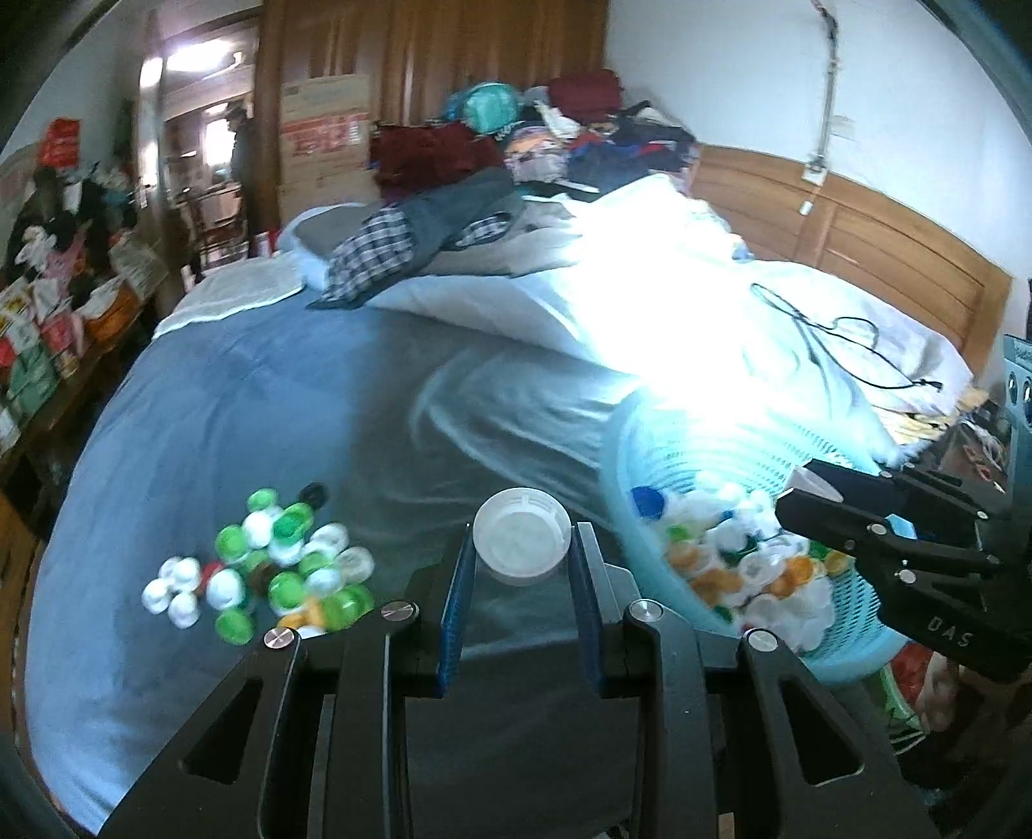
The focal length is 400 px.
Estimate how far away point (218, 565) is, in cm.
26.2
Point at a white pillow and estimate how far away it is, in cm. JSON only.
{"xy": [580, 303], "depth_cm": 69.3}
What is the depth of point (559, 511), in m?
0.118
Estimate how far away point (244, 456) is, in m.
0.387
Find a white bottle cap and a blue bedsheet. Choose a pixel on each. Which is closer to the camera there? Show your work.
White bottle cap: at (520, 543), depth ~ 11.3 cm
Blue bedsheet: at (258, 401), depth ~ 47.0 cm
Comparison: 11.3 < 47.0
Answer: white bottle cap
